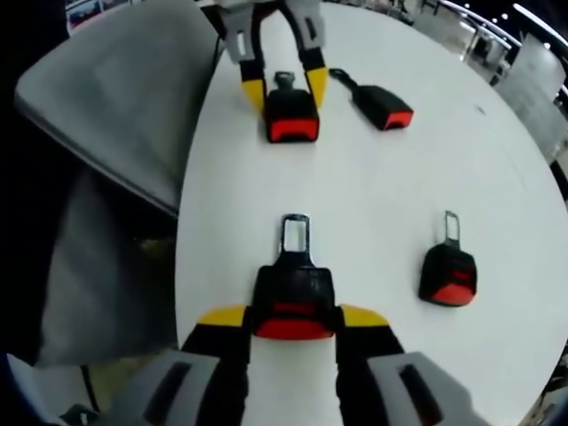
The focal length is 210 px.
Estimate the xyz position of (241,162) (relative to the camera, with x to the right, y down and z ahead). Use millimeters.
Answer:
(-40, -47, 190)

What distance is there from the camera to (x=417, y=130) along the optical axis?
8.88 inches

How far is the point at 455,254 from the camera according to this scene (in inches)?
5.02

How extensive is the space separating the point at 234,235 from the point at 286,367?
4.20 inches

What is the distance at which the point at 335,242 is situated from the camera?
158mm

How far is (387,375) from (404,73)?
493 mm

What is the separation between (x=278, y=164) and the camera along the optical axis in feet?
0.621

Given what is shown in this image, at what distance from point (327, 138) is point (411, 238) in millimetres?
128

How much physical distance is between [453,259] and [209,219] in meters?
0.202

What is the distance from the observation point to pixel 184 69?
0.765 ft

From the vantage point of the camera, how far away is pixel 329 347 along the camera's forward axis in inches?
4.86

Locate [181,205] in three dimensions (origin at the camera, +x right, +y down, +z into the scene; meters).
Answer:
(-0.089, -0.007, 0.169)

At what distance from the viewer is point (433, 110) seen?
0.257 meters

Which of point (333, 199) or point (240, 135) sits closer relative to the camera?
point (333, 199)

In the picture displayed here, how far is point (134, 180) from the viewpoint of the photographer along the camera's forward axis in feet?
0.451

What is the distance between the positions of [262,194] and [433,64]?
2.315 ft

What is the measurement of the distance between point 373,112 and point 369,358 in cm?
24.1

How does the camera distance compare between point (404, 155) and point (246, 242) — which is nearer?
point (246, 242)

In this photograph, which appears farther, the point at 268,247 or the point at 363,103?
the point at 363,103

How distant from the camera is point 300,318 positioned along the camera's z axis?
0.108 meters

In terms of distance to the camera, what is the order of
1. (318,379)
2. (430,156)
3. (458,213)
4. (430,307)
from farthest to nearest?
(430,156) → (458,213) → (430,307) → (318,379)

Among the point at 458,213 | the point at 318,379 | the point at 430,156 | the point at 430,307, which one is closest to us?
the point at 318,379

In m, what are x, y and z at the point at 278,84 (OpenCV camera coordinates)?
(-0.008, -0.178, 0.252)
